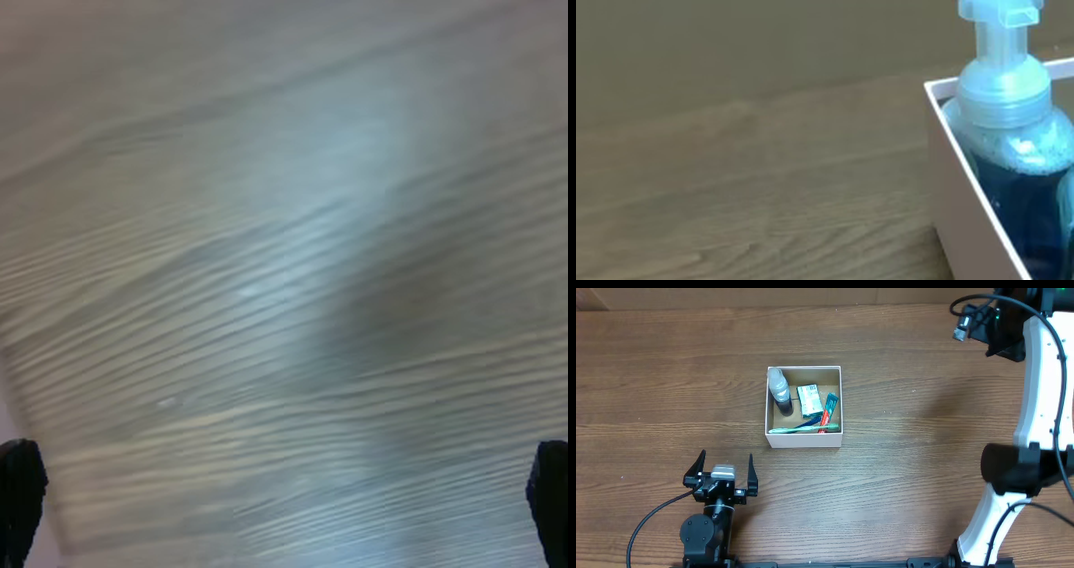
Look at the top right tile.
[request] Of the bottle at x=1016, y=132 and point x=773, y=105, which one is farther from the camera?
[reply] Point x=773, y=105
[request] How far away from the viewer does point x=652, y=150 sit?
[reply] 553 millimetres
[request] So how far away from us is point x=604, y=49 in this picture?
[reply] 578 millimetres
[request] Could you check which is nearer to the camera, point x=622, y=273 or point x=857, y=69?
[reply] Point x=622, y=273
